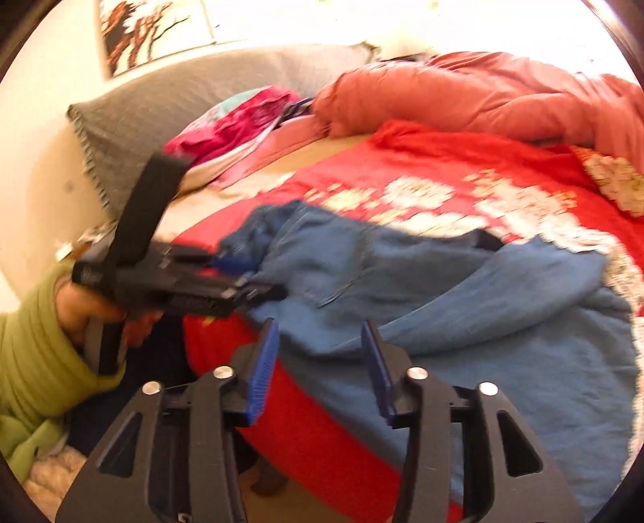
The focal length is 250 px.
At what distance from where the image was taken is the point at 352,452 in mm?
119

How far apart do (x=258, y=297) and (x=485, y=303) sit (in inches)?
6.96

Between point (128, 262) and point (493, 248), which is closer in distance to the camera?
point (128, 262)

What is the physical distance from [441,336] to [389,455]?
8.2 centimetres

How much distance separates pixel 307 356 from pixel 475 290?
0.437 feet

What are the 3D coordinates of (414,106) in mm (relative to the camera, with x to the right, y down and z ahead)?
(255, -425, 532)

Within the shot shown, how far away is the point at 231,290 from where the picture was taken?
0.552ft

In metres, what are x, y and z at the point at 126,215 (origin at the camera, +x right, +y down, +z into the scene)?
(-0.127, -0.032, 0.123)

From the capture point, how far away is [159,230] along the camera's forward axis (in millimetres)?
493

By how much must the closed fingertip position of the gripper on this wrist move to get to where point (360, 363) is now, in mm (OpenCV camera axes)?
(25, 28, 21)

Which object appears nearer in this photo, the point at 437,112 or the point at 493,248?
the point at 493,248

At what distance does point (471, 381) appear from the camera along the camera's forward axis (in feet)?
0.384

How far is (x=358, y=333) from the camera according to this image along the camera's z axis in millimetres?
170

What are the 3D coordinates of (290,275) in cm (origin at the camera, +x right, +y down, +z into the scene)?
(-2.7, 1.0, 22.3)

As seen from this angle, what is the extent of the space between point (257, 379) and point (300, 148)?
3.011 feet

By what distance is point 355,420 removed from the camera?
124 millimetres

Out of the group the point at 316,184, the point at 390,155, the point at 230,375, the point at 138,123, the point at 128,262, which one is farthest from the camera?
the point at 138,123

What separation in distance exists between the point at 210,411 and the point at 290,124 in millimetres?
1074

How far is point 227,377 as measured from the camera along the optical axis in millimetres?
71

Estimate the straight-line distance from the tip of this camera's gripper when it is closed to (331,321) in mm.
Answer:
55

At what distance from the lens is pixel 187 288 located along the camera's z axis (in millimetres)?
147

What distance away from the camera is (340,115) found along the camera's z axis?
76.3 cm

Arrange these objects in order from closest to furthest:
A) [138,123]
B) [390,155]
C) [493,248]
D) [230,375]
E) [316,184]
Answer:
[230,375]
[493,248]
[316,184]
[390,155]
[138,123]

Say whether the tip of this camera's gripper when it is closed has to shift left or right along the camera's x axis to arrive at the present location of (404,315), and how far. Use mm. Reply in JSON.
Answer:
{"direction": "right", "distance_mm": 60}

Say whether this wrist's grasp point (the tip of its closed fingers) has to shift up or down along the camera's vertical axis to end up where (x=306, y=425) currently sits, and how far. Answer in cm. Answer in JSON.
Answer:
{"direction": "down", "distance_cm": 6.9}

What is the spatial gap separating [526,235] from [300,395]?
0.298m

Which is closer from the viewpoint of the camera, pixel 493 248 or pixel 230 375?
pixel 230 375
